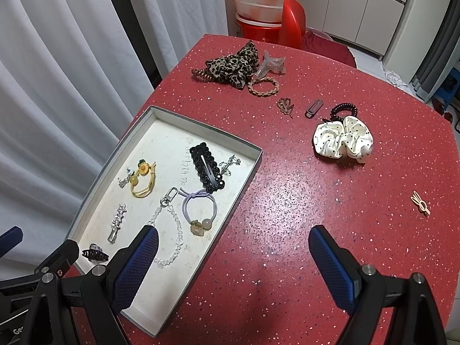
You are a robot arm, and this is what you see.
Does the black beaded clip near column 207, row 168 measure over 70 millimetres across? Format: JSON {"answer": false}
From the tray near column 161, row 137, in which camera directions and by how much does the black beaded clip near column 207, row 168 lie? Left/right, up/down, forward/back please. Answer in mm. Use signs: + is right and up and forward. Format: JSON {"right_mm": 84, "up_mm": -54, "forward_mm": -38}
